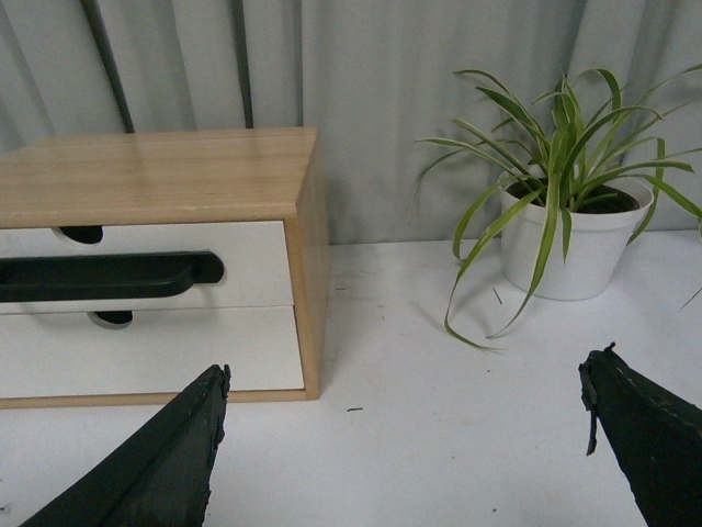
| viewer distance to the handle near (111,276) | 33 cm |
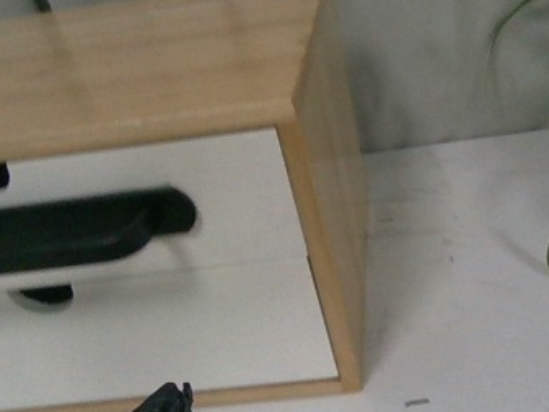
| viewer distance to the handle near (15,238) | 35 cm |
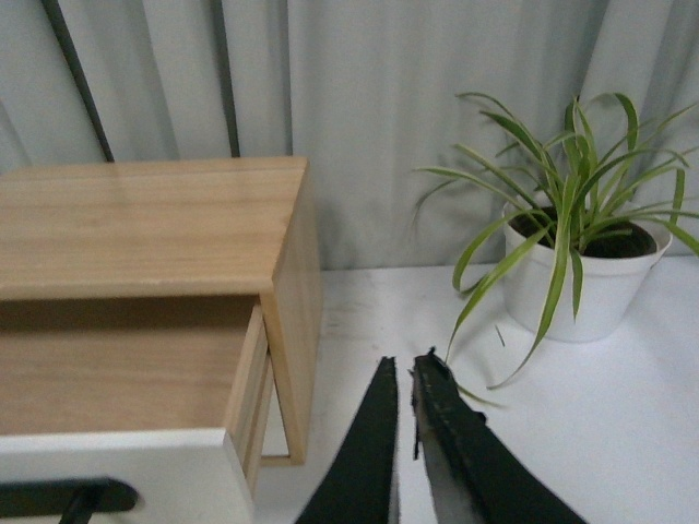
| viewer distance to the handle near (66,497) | 21 cm |
